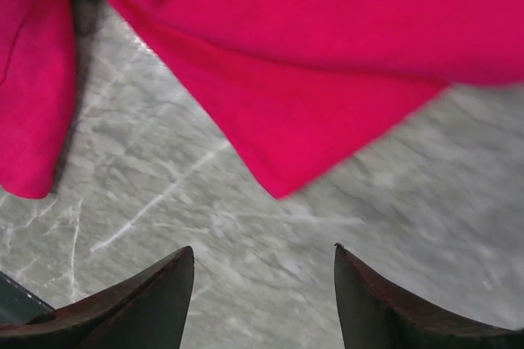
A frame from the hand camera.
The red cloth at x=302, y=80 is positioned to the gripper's right.
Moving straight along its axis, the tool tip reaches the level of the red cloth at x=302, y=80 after 9 centimeters.
